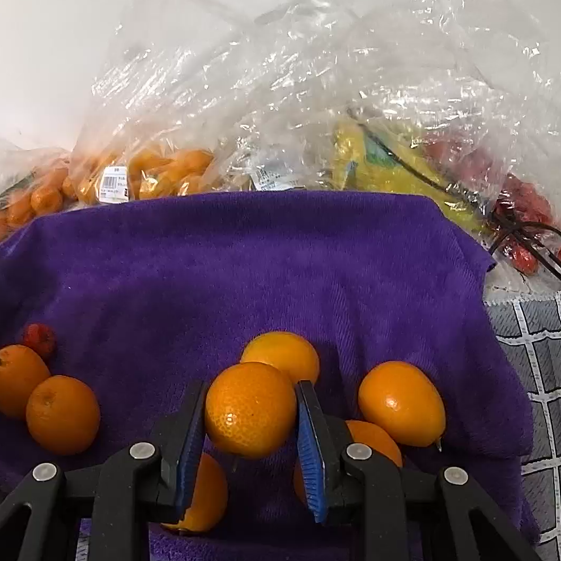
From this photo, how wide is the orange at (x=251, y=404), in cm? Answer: Roughly 2.9 cm.
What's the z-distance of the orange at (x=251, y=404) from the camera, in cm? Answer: Roughly 9.7 cm.
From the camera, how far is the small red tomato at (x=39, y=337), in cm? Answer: Roughly 17.5 cm.
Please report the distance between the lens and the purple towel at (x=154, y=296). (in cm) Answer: Roughly 20.8 cm.
